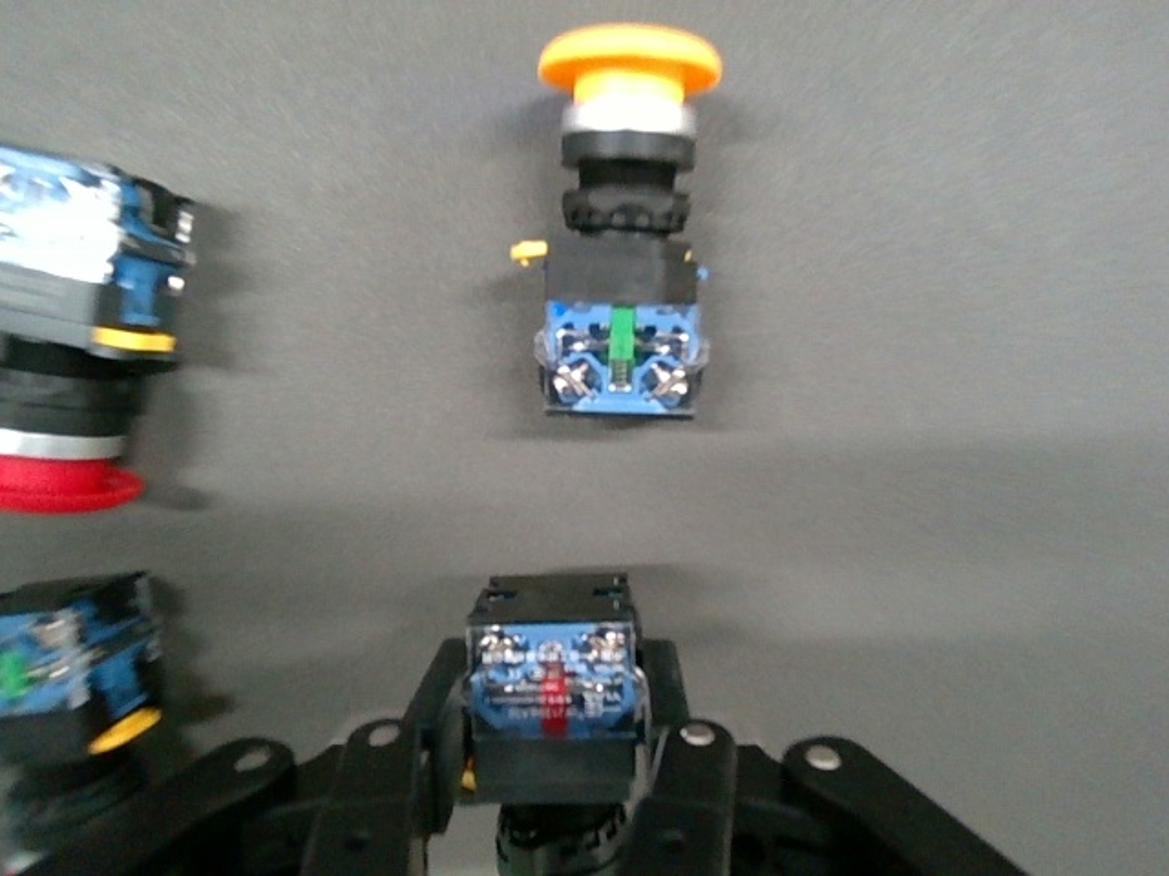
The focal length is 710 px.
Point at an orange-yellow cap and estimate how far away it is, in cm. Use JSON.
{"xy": [603, 59], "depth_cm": 13.8}
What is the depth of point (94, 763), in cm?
17.0
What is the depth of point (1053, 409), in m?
0.178
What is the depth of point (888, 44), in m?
0.165
